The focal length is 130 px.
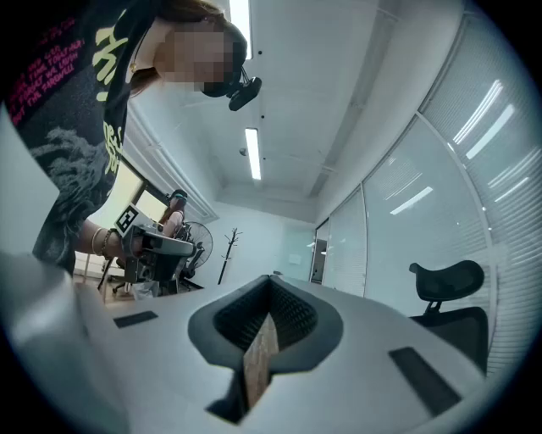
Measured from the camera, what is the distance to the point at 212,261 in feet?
9.956

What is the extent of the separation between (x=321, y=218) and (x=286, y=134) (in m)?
2.091

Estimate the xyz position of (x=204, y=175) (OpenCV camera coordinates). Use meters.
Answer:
(-1.803, -1.009, 3.170)

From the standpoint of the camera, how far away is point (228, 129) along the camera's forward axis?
2.387 meters

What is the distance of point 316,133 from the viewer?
2183 millimetres

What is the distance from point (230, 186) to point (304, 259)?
320.3 centimetres

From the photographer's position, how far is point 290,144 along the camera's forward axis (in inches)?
101.18

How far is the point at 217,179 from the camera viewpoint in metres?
3.788

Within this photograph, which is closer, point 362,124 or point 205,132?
point 362,124

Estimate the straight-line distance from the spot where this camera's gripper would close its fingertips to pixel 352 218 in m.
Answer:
1.917

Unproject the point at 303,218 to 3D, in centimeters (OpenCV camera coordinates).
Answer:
(94.3, 15.3, 358.5)

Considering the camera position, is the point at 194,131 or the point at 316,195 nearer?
the point at 194,131

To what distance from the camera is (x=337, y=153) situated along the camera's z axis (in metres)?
2.486

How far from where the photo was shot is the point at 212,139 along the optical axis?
2.680m

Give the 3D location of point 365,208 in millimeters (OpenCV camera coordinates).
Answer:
(1161, -59, 1352)

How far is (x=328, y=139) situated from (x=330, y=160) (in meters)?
0.658

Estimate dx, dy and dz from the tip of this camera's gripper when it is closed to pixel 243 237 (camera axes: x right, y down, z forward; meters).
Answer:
(-0.723, 0.611, 3.221)

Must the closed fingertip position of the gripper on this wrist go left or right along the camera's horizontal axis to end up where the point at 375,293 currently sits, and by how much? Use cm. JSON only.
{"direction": "right", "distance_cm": 93.0}

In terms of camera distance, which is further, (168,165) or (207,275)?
(207,275)

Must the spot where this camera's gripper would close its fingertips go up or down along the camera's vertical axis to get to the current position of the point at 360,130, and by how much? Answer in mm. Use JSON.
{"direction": "up", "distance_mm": 1392}

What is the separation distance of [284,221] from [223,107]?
3.060 metres

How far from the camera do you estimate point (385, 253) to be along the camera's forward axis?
0.865m

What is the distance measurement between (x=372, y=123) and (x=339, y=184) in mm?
1263

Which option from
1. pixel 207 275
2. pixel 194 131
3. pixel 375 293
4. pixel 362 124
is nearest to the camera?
pixel 375 293

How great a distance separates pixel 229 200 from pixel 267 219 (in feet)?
4.557

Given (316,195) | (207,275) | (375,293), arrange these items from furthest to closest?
(316,195) > (207,275) > (375,293)

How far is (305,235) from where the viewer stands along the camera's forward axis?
332.7cm
